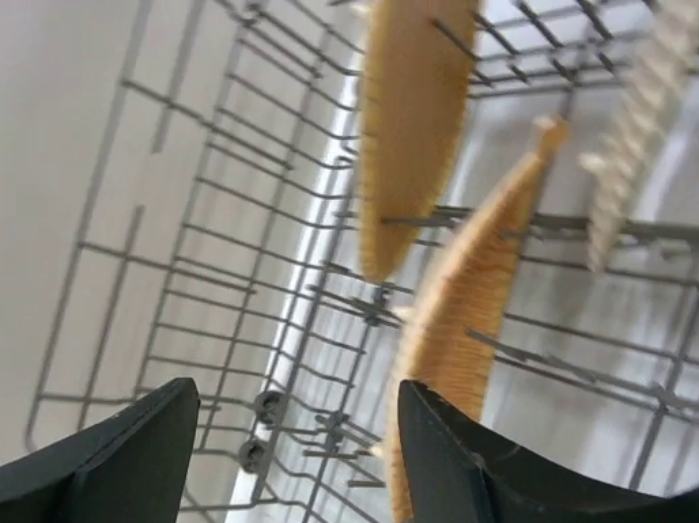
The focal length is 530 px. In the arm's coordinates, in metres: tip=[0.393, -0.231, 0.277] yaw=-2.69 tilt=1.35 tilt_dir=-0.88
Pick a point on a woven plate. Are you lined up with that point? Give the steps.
Woven plate: at (416, 68)
Where the gripper would land if lowered vertically: (630, 461)
Gap right in the picture ≈ -0.009 m
Gap up in the picture ≈ 0.188 m
Picture right, in the arm's axes = (cos(yaw), sin(yaw)) = (cos(-2.69), sin(-2.69)) = (-0.900, -0.436)
Picture up, in the arm's axes = (-sin(yaw), cos(yaw)) = (0.436, -0.900)
Move = gap right × picture right + gap up × picture up = -0.009 × (-0.900, -0.436) + 0.188 × (0.436, -0.900) = (0.090, -0.165) m
Target = tip + move = (0.393, -0.231) + (0.090, -0.165) = (0.483, -0.396) m
Length of the move = √(0.090² + (-0.165)²) = 0.188 m
Lined up (within 0.02 m)? 0.188 ≥ 0.02, so no
